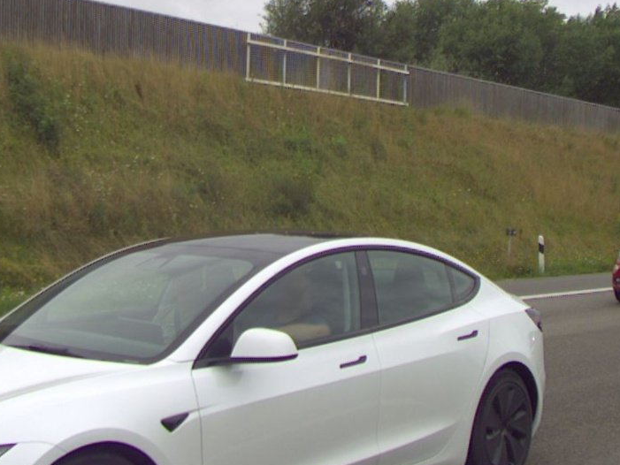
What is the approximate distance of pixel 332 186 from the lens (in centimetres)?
2876

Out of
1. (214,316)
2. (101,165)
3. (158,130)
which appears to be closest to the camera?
(214,316)

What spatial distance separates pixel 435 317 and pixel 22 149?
60.7ft

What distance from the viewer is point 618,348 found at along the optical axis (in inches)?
423

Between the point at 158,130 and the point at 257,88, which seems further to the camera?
the point at 257,88

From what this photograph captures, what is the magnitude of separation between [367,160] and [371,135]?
1796 millimetres

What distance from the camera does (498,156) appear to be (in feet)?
130

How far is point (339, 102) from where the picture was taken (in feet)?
115

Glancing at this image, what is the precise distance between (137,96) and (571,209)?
19.8 meters

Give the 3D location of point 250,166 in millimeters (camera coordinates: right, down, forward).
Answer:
(-1859, -1946, 26833)

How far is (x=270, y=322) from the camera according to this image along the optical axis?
512cm

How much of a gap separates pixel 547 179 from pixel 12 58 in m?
23.9

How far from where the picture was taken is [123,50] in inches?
1162

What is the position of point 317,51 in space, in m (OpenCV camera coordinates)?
(0.24, -7.22, 36.60)

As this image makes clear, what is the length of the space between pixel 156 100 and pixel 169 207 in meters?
6.55

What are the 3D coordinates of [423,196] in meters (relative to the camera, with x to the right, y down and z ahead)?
(3.84, -1.21, 31.46)

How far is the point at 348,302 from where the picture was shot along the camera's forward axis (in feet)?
16.2

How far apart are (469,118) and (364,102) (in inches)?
269

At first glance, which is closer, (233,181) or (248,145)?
(233,181)

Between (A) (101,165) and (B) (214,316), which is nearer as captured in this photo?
(B) (214,316)

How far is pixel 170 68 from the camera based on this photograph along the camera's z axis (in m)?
29.2

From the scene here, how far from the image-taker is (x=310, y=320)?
198 inches

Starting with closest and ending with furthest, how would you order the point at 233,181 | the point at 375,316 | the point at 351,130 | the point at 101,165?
the point at 375,316 → the point at 101,165 → the point at 233,181 → the point at 351,130
